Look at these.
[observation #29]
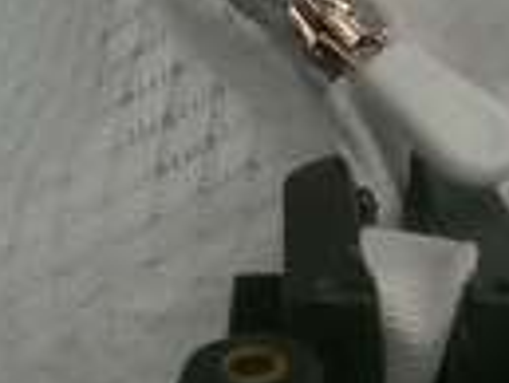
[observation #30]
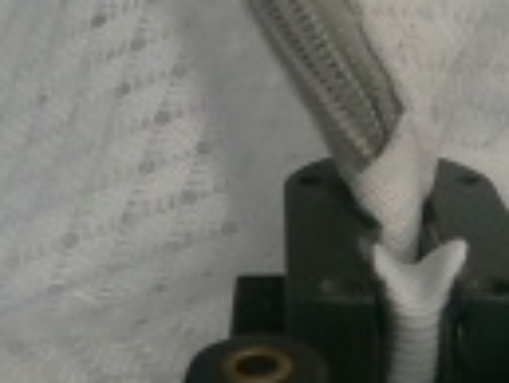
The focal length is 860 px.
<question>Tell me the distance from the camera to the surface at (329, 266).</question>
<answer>80 mm</answer>
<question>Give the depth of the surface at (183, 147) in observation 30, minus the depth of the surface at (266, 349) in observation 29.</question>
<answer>47 mm</answer>
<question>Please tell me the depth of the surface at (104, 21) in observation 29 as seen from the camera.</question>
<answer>148 mm</answer>
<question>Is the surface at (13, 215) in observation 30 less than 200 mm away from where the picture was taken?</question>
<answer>yes</answer>
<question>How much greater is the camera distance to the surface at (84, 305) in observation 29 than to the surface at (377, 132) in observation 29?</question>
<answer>25 mm</answer>
